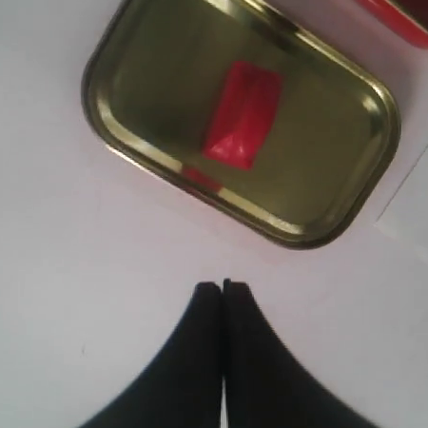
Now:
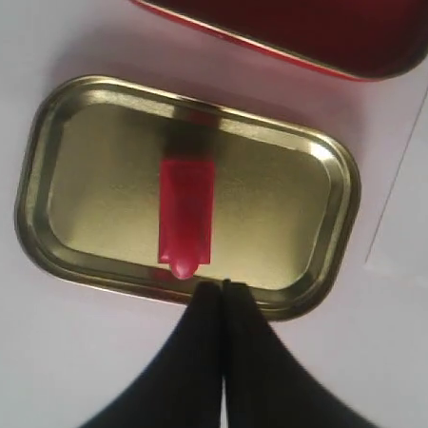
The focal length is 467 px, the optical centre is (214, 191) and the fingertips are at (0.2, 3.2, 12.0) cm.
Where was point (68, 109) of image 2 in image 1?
out of view
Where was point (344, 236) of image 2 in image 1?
[368, 189]
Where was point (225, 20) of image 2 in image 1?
out of view
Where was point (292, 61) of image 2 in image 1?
[375, 5]
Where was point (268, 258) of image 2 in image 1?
[297, 189]
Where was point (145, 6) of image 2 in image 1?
out of view
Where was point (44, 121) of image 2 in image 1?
out of view
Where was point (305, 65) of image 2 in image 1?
[387, 11]
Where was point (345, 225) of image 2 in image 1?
[372, 179]
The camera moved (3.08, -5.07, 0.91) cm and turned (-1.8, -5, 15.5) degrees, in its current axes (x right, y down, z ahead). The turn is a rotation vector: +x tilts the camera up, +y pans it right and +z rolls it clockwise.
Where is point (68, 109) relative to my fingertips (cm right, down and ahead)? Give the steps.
In image 1: out of view, so can't triangulate
Depth by eye: about 18.8 cm
Right of the camera = (x - centre x) * depth / focal length = (68 - 214) * 18.8 / 467 = -5.9 cm
Down from the camera = (y - centre y) * depth / focal length = (109 - 191) * 18.8 / 467 = -3.3 cm
From the fingertips = (right, down, depth) - fingertips = (-5.9, -3.3, 18.8) - (0.2, 3.2, 12.0) = (-6.1, -6.5, 6.8) cm
Between the fingers? no
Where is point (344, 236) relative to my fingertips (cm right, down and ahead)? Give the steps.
In image 1: (368, 189)
Lens distortion: small
Without the rotation = (368, 189) rotated by (1.8, 5, -15.5) degrees = (406, 126)
Disparity in y = 126 - 236 = -110 px
Pixels from centre = 126 - 191 = -65 px
Depth = (focal length * move down - pixels from centre * move ahead) / disparity = (467 * (-5.07) - (-65) * 0.91) / (-110) = (-2367.69 - (-59.15)) / (-110) = -2308.54 / (-110) = 21.0 cm
Right of the camera = (x - centre x) * depth / focal length = (344 - 214) * 21.0 / 467 = 5.8 cm
Down from the camera = (y - centre y) * depth / focal length = (236 - 191) * 21.0 / 467 = 2.0 cm
From the fingertips = (right, down, depth) - fingertips = (5.8, 2.0, 21.0) - (0.2, 3.2, 12.0) = (5.6, -1.2, 9.0) cm
Between the fingers? no
